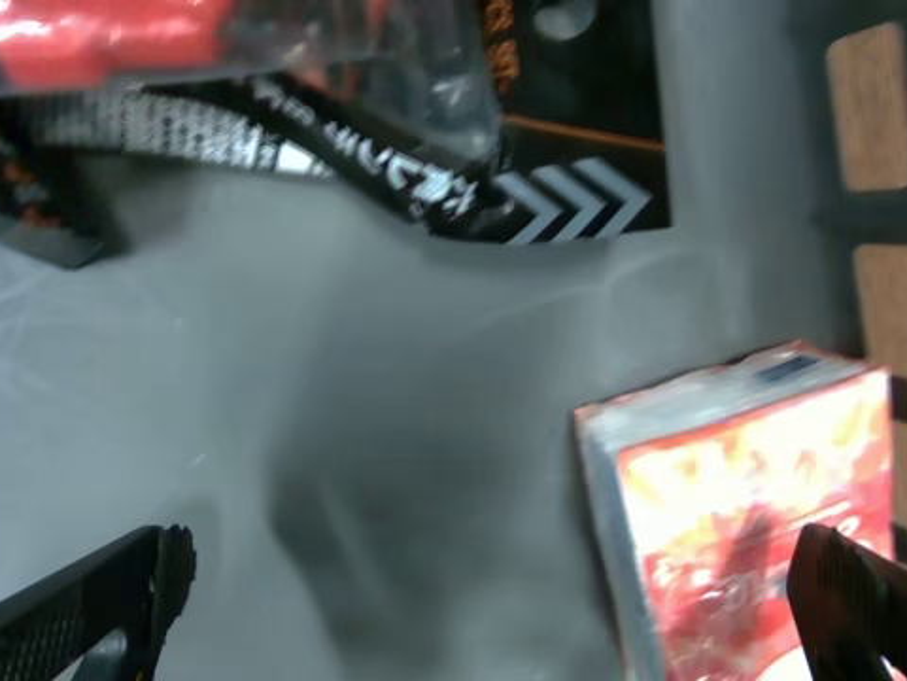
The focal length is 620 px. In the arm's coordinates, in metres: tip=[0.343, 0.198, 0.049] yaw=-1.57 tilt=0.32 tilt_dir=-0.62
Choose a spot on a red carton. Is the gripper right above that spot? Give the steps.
Red carton: at (737, 453)
Where the gripper would land: (449, 470)
Offset right in the picture ≈ 0.047 m
Offset up in the picture ≈ 0.012 m
Picture right, in the arm's axes = (cos(yaw), sin(yaw)) = (cos(-1.57), sin(-1.57)) = (0.001, -1.000)
Picture up, in the arm's axes = (-sin(yaw), cos(yaw)) = (1.000, 0.001)
Move = offset right * picture right + offset up * picture up = 0.047 * (0.001, -1.000) + 0.012 * (1.000, 0.001) = (0.012, -0.047) m
Goal = tip + move = (0.343, 0.198) + (0.012, -0.047) = (0.355, 0.151) m
Length of the move = sqrt(0.012^2 + (-0.047)^2) = 0.049 m
Lined up (within 0.02 m)? 0.049 >= 0.02, so no
